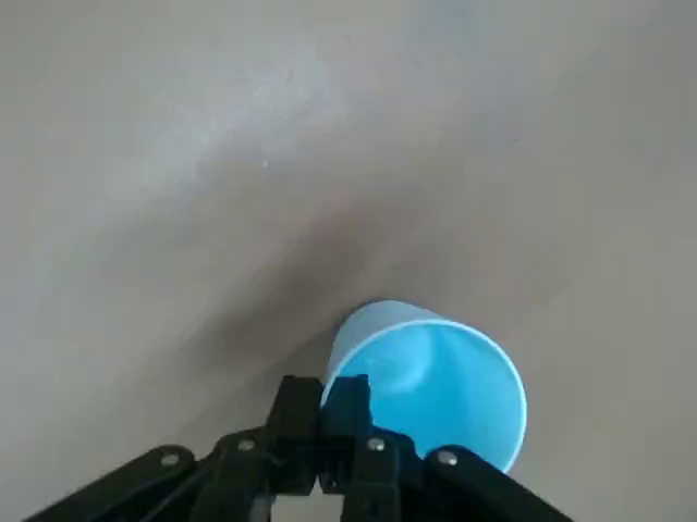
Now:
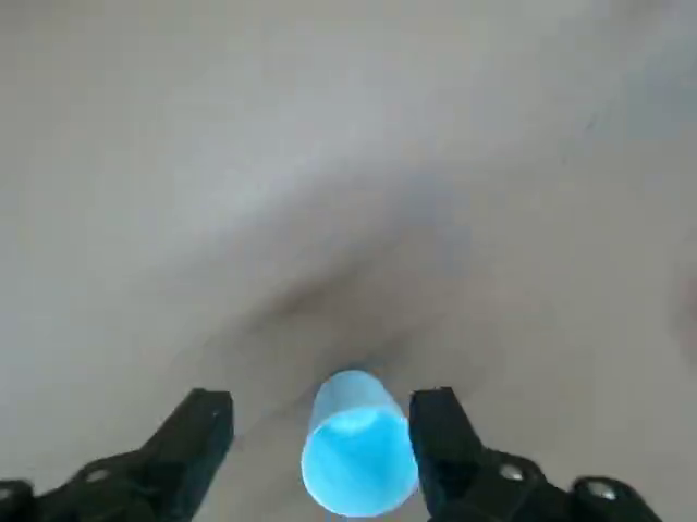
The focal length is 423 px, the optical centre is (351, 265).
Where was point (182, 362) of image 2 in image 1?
[107, 312]
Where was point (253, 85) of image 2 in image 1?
out of view
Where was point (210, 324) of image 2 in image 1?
[143, 244]
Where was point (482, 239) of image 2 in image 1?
[554, 66]
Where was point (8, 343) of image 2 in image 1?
out of view
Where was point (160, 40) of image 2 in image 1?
out of view
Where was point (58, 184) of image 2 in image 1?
out of view
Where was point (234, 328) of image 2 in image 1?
[184, 247]
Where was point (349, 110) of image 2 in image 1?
out of view
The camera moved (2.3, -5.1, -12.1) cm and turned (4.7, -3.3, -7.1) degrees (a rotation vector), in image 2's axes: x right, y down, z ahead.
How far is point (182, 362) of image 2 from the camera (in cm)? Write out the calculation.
Match in image 1: (107, 312)
Lens distortion: small
With the camera's turn undone = (107, 312) rotated by (-4.7, 3.3, 7.1) degrees = (130, 317)
Shift in x = 130 − 182 = -52 px
Pixels from centre = 130 − 351 = -221 px
Depth = (focal length × move right − pixels from centre × move ahead) / shift = (423 × 2.3 − (-221) × (-12.1)) / (-52) = (972.9 − 2674.1) / (-52) = -1701.2 / (-52) = 32.7 cm
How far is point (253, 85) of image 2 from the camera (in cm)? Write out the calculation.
Match in image 1: out of view, so can't triangulate
Estimated depth ≈ 30.3 cm
